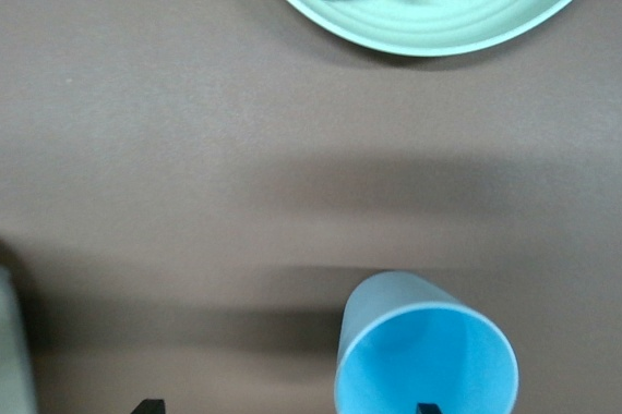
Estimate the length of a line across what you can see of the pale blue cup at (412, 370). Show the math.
Actual size ≈ 7.6 cm
Opposite edges: (339, 360), (517, 385)
Size in pixels = √((517 - 339)² + (385 - 360)²) = 180 px
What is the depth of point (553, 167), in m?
0.235
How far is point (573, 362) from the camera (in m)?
0.268
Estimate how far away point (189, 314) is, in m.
0.255
